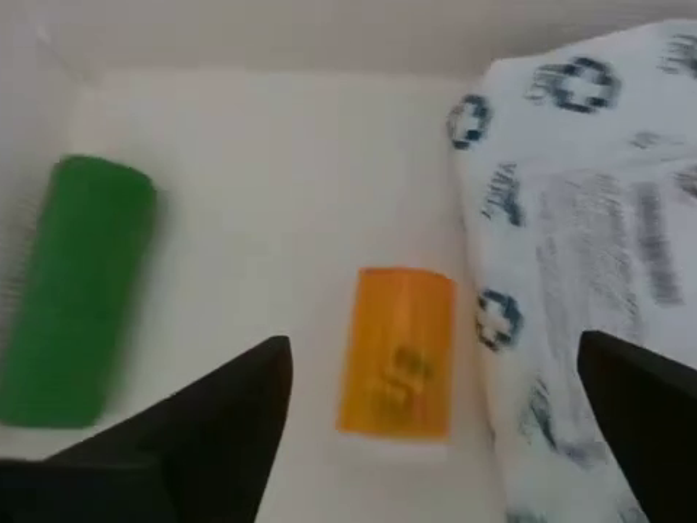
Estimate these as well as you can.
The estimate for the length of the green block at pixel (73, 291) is 11.4 cm.
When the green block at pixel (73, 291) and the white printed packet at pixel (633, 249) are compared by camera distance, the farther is the green block.
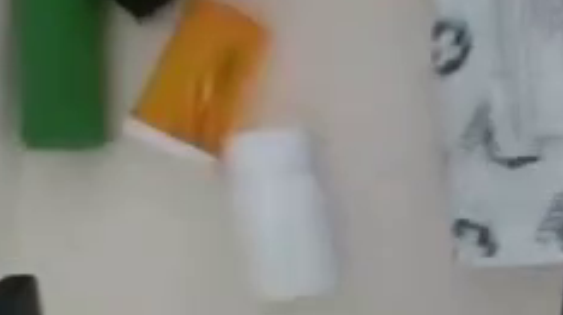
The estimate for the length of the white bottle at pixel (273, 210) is 7.8 cm.
